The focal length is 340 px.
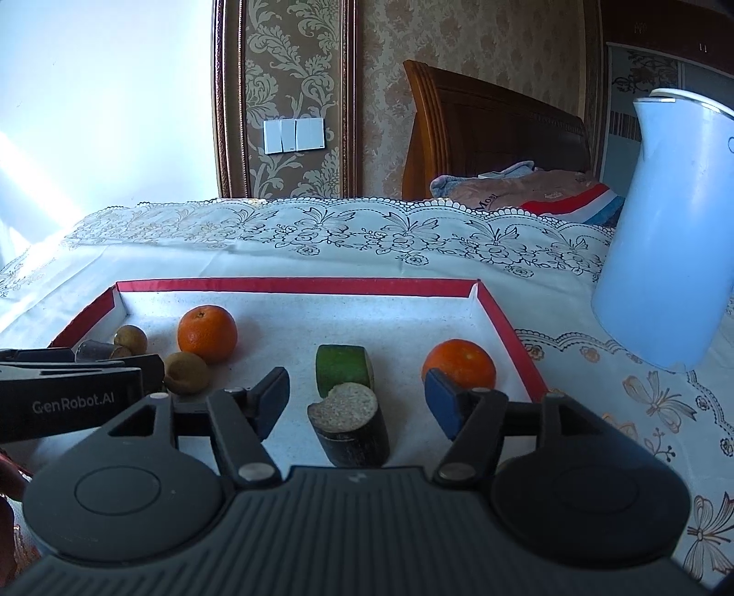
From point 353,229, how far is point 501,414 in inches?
15.40

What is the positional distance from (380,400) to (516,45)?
1860 mm

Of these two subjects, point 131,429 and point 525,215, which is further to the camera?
point 525,215

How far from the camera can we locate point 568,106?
5.798 ft

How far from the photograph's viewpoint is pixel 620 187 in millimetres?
2501

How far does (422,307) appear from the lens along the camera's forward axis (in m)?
0.261

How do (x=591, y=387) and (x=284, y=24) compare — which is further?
(x=284, y=24)

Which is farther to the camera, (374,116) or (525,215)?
(374,116)

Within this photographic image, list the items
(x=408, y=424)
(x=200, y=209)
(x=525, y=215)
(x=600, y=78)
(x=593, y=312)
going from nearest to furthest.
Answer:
(x=408, y=424)
(x=593, y=312)
(x=525, y=215)
(x=200, y=209)
(x=600, y=78)

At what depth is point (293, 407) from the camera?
19.1 cm

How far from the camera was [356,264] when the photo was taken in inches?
14.10

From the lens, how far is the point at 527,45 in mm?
1303

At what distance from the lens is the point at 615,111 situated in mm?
2263

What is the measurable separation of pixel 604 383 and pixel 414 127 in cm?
104.8

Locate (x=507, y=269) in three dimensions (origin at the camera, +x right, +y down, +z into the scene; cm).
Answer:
(17.1, -2.3, 36.0)

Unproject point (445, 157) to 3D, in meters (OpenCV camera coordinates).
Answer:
(0.300, -0.445, 1.064)

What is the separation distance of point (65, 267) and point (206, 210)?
0.863 ft

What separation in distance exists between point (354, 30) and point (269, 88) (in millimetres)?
325

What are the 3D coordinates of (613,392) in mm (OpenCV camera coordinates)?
(184, 74, 186)

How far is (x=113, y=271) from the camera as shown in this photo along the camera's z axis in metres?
0.345

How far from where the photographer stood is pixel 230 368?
0.217 metres

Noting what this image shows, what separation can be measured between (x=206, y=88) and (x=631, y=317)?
35.37 inches

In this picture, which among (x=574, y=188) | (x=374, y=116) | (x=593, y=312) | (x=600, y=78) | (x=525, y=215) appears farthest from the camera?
(x=600, y=78)
